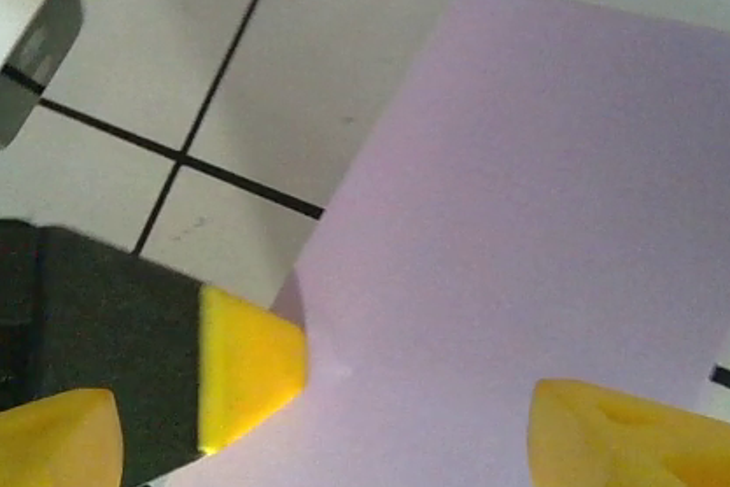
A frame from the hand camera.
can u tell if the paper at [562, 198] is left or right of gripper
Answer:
Right.
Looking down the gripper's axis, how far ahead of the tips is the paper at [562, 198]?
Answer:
92 millimetres.
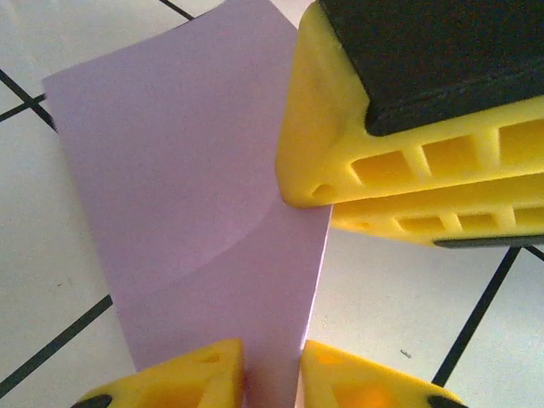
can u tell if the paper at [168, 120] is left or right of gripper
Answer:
Left.
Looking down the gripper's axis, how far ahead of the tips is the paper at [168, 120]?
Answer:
103 millimetres.
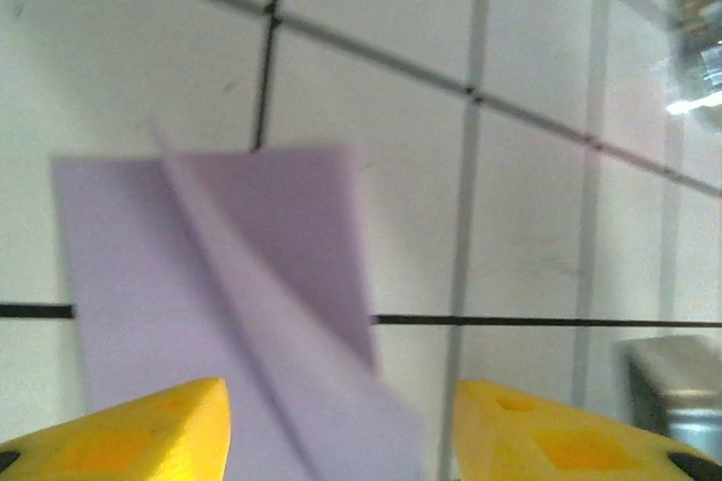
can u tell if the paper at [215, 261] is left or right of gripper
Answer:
Left.
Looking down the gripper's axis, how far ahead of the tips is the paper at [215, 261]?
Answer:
60 millimetres.
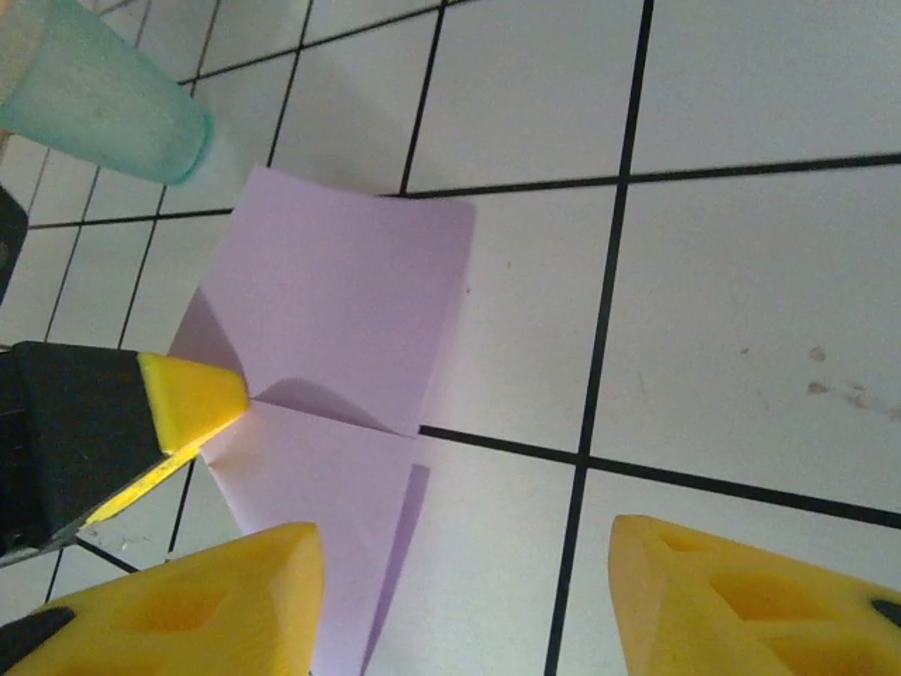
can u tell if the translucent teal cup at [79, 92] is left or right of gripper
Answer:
Left.
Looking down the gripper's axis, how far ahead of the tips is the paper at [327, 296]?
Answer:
156 millimetres.
